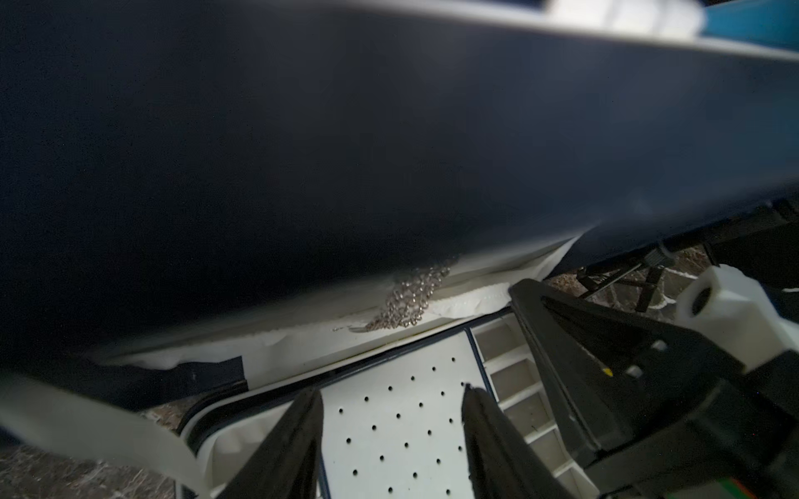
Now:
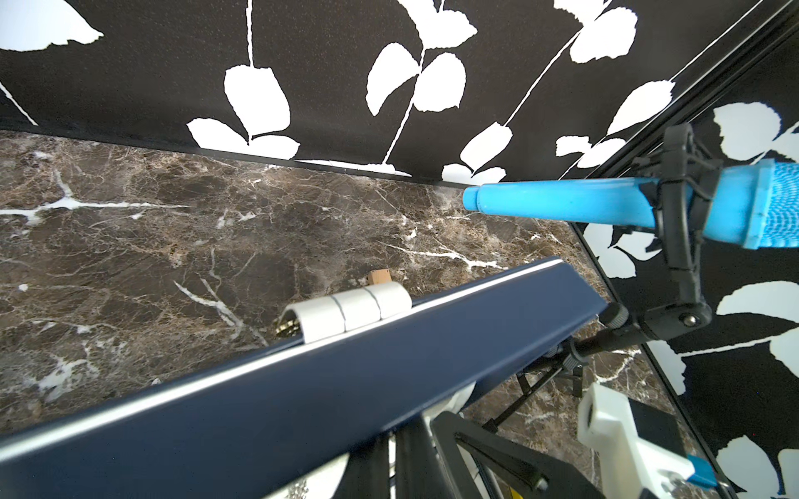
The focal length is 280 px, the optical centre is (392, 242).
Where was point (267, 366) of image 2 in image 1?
moved
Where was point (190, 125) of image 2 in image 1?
out of view
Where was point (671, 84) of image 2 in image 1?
out of view
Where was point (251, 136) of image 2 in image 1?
out of view
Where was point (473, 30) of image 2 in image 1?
out of view
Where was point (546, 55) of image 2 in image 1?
out of view
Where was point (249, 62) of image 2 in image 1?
out of view
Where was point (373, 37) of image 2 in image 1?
out of view
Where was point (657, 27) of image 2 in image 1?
out of view
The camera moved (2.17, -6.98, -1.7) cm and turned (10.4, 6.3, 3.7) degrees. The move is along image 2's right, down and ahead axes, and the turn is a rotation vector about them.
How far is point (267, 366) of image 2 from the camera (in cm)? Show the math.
Match in image 1: it moved, so can't triangulate
Depth by eye ~ 7.7 cm
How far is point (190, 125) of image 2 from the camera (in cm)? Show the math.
Match in image 1: out of view, so can't triangulate
Depth by eye ~ 35.9 cm
